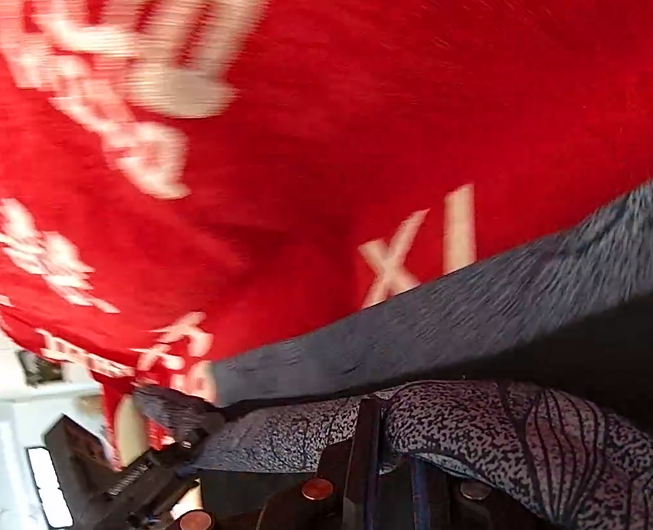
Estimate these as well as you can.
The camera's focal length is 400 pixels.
By my estimate, point (567, 314) is 11.4 cm from the camera.
The camera sees point (385, 162) at a depth of 18.5 cm.
Between point (650, 418) and point (522, 262), the one that lies farther from the camera is point (522, 262).
The range from the camera to point (403, 238) is 21.2 cm.
Point (357, 198) sits 21.8 cm from the camera.
Point (346, 129) lies at roughly 16.3 cm from the camera.
Measured point to point, point (567, 314) and point (403, 238) are 11.0 cm apart.
